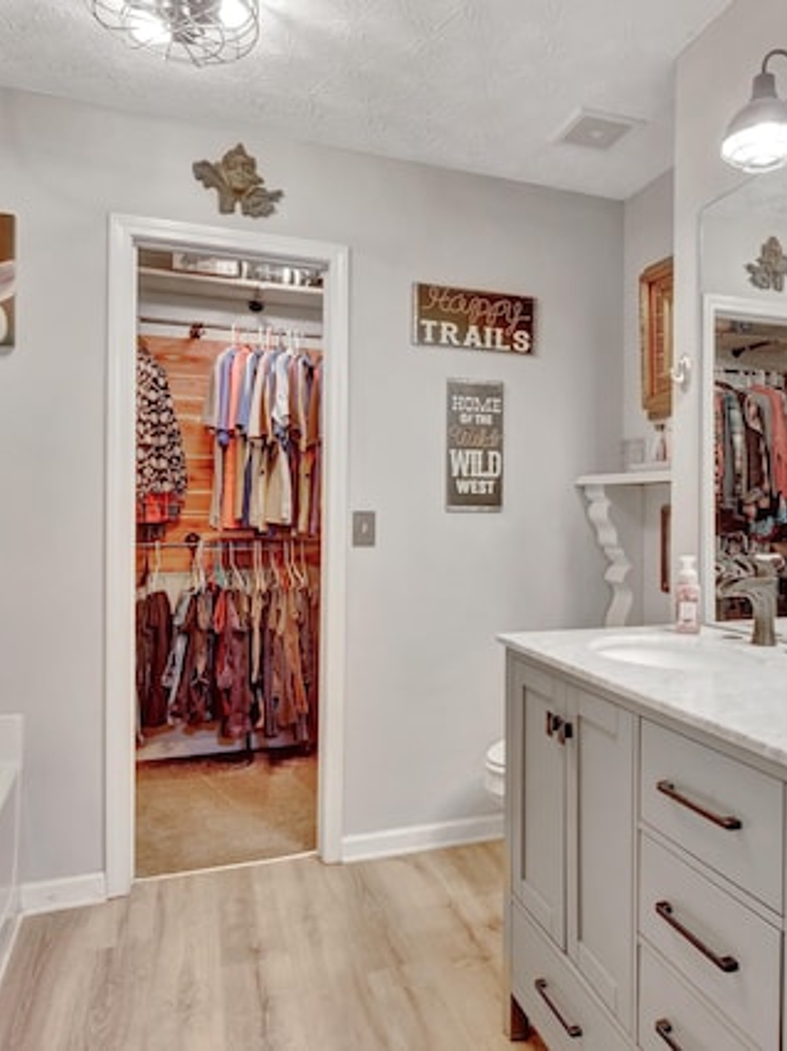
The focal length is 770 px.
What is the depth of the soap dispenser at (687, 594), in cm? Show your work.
Endpoints: (688, 555), (687, 633)
Real size ≈ 20.7 cm
Apparent size = √((688 - 687)² + (633 - 555)²) = 78 px
Depth = focal length × real size / apparent size = 770 × 20.7 / 78 = 204.3 cm
